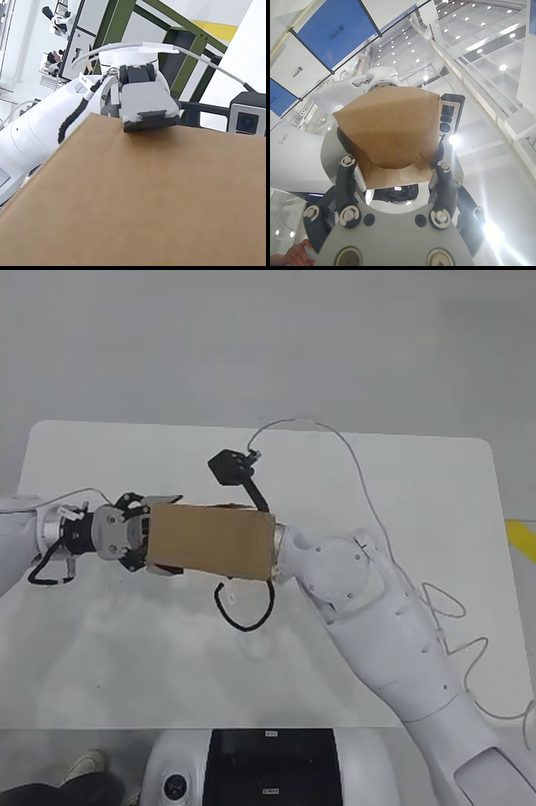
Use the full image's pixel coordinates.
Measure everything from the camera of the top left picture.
* **the spot at pixel (1,100) distance from lens:** 19.0 ft
* **greater camera distance (the spot at pixel (217,89), the spot at pixel (5,14)):** the spot at pixel (5,14)
* **depth at the spot at pixel (247,42):** 1.3 ft
* **depth at the spot at pixel (17,4):** 18.9 ft
* **estimated depth of the spot at pixel (18,39):** 19.3 ft
* **the spot at pixel (1,100) to the spot at pixel (5,14) straight line:** 6.7 ft
* **lens-to-spot at pixel (11,11) distance:** 19.1 ft
* **the spot at pixel (18,39) / the spot at pixel (247,42) distance:** 21.5 ft
